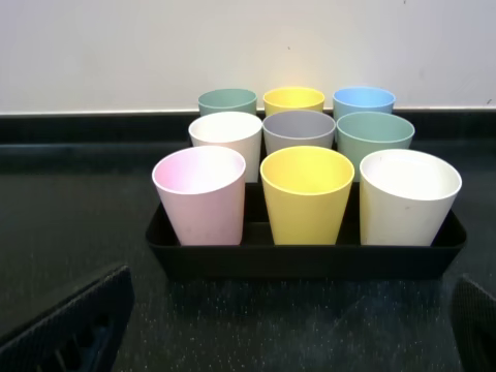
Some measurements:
A string stretched from the tray located at (302, 261) to the pink cup located at (200, 193) would measure 4 in.
The camera is separated from the tray located at (302, 261) by 11 in.
Along the camera's viewing axis, the pink cup located at (200, 193) is 9 in out.
